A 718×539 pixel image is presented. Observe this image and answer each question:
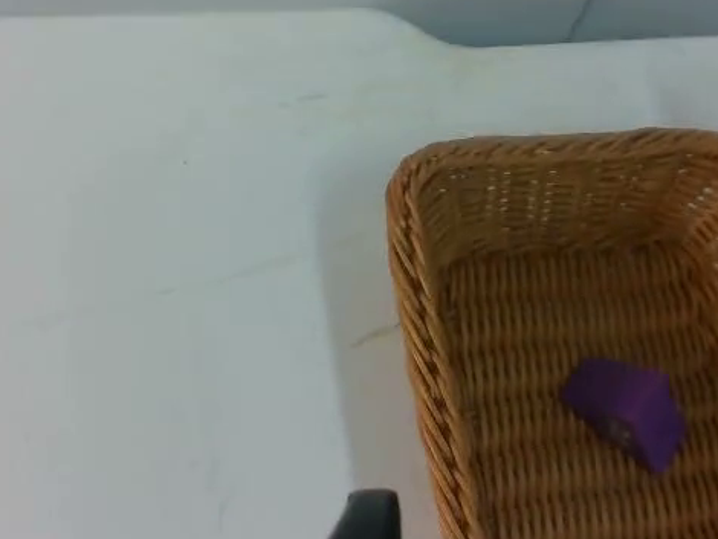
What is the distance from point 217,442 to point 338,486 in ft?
0.187

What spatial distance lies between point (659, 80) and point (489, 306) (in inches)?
7.53

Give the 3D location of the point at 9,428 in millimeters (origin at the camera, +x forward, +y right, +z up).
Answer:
(408, -148, -68)

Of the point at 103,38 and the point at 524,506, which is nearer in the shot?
the point at 524,506

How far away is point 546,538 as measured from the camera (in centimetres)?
41.5

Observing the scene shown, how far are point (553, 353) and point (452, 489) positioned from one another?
0.116 metres

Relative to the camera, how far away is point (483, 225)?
460 mm

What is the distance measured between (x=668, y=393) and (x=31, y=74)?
34.5cm

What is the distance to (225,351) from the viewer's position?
17.17 inches

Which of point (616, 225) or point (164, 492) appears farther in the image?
point (616, 225)

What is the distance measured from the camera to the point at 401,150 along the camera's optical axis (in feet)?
1.633

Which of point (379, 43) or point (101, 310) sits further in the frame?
point (379, 43)

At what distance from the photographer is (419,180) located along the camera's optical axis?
0.415 m

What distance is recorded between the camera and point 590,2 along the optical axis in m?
0.575

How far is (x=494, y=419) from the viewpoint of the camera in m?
0.435

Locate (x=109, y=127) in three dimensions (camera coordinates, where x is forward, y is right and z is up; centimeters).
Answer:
(47.5, -12.3, 7.0)

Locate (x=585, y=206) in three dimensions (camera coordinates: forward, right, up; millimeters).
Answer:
(472, 115, 32)

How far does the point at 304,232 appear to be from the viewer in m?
0.468

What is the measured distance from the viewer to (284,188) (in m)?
0.477

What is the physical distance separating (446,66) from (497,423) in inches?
8.20

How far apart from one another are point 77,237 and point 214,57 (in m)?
0.124
